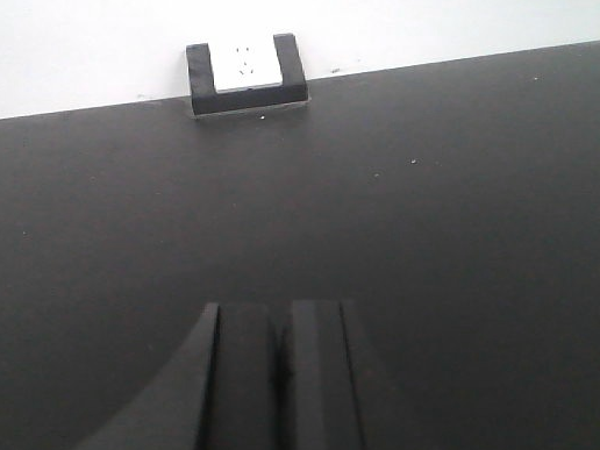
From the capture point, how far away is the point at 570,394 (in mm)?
310

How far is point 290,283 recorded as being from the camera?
40.6cm

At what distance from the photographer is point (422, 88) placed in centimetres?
74.0

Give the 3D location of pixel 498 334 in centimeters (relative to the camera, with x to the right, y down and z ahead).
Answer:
(11.7, 6.5, 35.1)

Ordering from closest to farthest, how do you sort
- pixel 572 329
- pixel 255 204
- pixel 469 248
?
pixel 572 329, pixel 469 248, pixel 255 204

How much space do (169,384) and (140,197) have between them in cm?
47.2

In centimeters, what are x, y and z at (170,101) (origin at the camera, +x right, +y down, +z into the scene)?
(-17.8, -16.9, 77.6)

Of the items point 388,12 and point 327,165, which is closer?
point 327,165

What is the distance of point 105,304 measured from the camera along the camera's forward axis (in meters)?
0.400

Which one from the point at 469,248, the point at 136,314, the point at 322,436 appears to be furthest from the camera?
the point at 469,248

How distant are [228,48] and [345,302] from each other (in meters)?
0.477

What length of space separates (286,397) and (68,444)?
0.838 ft

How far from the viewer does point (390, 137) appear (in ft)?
2.009

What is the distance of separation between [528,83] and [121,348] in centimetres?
59.7

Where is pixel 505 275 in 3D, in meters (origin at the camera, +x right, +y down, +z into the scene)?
(0.139, 0.034, 0.398)

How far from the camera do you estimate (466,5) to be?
80.1cm

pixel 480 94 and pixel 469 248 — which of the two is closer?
pixel 469 248

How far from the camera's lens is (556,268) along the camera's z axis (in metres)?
0.401

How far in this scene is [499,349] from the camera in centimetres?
34.0

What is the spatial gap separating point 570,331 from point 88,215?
15.40 inches

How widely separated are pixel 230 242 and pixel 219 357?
0.364m

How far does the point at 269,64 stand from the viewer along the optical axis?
0.736m

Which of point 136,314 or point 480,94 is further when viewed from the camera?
point 480,94
